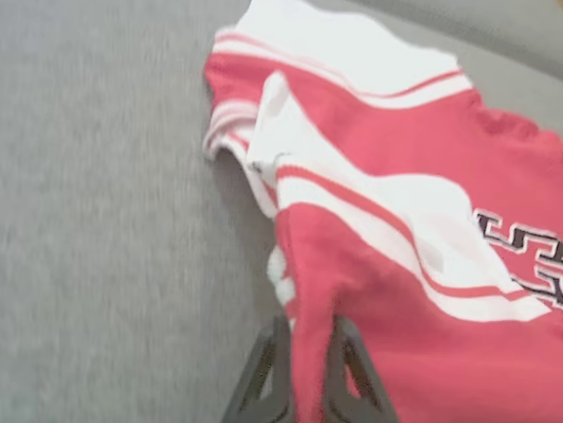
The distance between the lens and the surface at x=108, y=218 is 19.0 cm.
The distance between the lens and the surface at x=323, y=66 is 29.3 cm.
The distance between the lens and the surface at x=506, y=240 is 26.2 cm.
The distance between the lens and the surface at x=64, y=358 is 15.4 cm.
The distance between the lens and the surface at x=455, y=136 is 30.6 cm.
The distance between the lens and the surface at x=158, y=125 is 23.0 cm.
